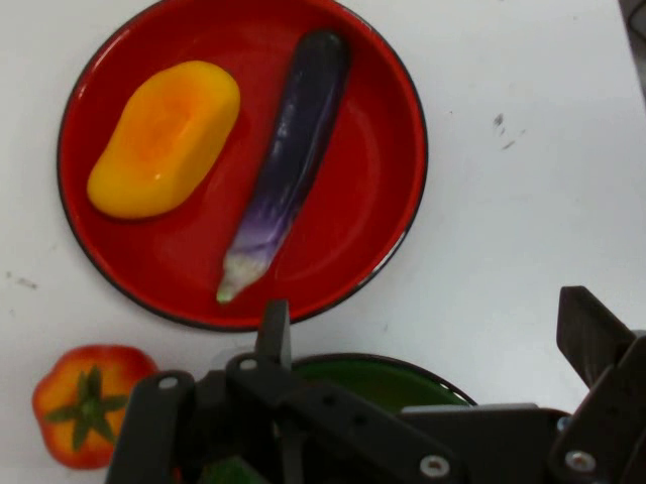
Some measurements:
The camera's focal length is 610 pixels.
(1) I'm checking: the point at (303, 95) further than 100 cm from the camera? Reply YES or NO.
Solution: NO
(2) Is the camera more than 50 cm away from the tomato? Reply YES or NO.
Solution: NO
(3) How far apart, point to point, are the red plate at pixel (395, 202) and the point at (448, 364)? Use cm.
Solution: 11.6 cm
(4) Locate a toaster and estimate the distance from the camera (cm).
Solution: no toaster visible
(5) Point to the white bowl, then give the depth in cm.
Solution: not visible
